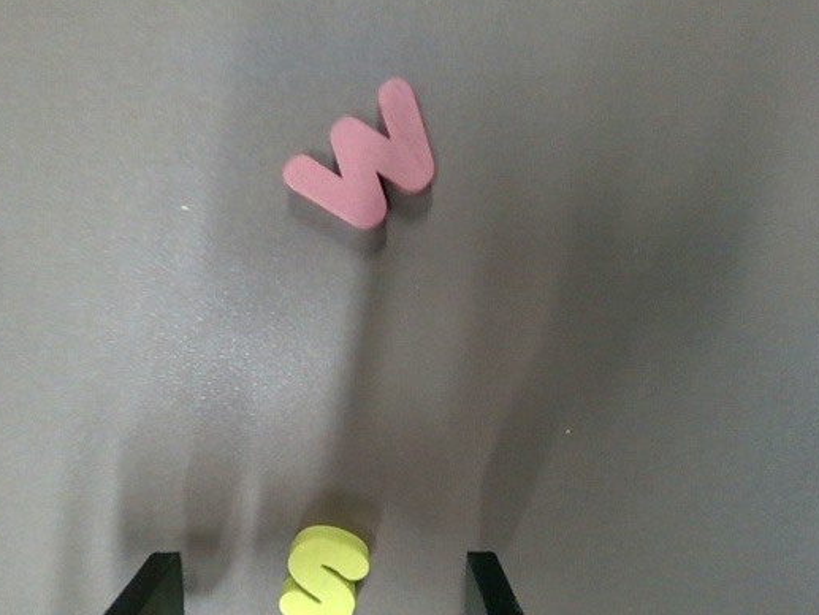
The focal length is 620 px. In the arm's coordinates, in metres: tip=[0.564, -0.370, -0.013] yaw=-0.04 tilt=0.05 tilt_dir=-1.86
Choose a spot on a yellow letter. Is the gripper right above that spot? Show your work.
Yellow letter: at (328, 558)
Where the gripper would land: (324, 575)
Gap right in the image ≈ 0.002 m
Gap up in the image ≈ 0.009 m
Image right, in the arm's axes = (cos(yaw), sin(yaw)) = (cos(-0.04), sin(-0.04)) = (0.999, -0.040)
Image up, in the arm's axes = (-sin(yaw), cos(yaw)) = (0.040, 0.999)
Move = gap right * image right + gap up * image up = 0.002 * (0.999, -0.040) + 0.009 * (0.040, 0.999) = (0.002, 0.009) m
Target = tip + move = (0.564, -0.370) + (0.002, 0.009) = (0.566, -0.361) m
Distance to move = sqrt(0.002^2 + 0.009^2) = 0.009 m
Lined up (within 0.02 m)? 0.009 < 0.02, so yes
